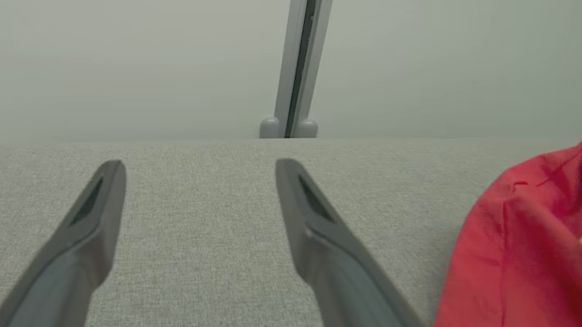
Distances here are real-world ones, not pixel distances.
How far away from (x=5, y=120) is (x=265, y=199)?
0.604m

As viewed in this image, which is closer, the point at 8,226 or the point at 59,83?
the point at 8,226

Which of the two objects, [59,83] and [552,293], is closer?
[552,293]

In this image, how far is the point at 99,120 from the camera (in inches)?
26.76

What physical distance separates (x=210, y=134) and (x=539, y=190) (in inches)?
22.58

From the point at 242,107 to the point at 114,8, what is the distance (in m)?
0.299

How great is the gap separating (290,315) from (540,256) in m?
0.140

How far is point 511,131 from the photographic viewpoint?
93.1 centimetres

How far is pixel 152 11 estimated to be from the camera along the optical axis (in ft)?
1.968

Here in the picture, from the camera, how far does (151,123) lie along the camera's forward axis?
71.2cm

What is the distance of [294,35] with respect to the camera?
699mm

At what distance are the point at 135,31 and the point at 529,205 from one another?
0.597 metres

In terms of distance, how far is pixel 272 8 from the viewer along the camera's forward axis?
660 millimetres

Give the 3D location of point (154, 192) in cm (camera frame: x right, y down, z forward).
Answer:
(-11.7, 2.6, 31.6)

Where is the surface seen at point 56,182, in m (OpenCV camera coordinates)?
(-0.209, 0.018, 0.309)

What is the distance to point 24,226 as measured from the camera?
10.01 inches

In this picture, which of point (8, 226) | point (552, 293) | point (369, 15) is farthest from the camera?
point (369, 15)

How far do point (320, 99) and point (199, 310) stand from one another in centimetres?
60.7

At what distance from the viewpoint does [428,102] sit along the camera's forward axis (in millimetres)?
841

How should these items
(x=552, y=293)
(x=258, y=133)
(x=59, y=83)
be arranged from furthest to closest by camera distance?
1. (x=258, y=133)
2. (x=59, y=83)
3. (x=552, y=293)

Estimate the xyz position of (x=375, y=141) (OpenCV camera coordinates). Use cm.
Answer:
(10.0, -2.8, 48.7)

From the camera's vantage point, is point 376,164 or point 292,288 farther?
point 376,164

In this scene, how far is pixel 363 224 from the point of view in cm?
31.8
